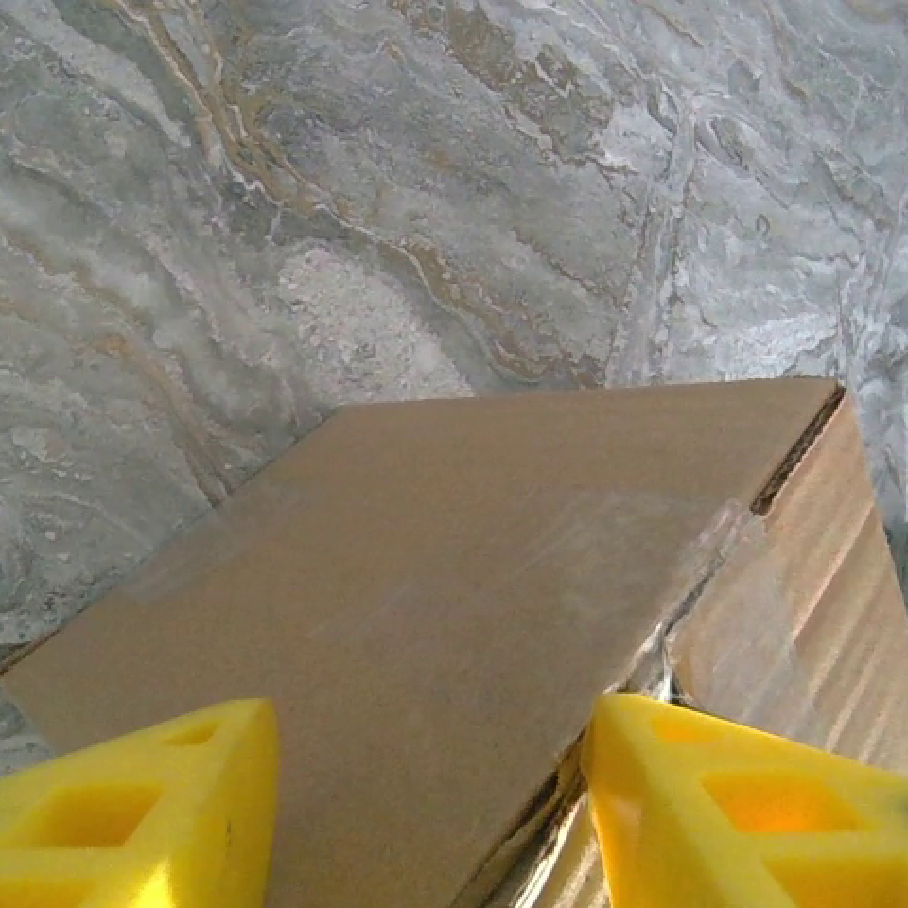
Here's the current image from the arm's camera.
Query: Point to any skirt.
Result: This photo doesn't show any skirt.
